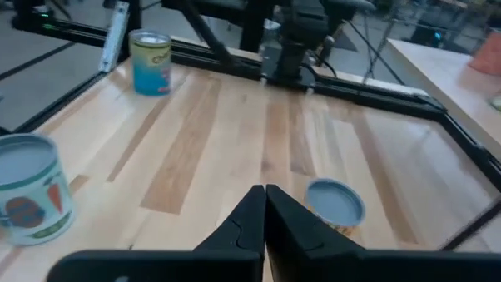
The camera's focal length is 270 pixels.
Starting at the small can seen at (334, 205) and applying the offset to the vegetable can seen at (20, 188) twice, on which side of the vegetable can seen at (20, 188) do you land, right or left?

left

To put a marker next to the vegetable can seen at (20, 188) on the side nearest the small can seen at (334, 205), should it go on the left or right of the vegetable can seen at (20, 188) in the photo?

right

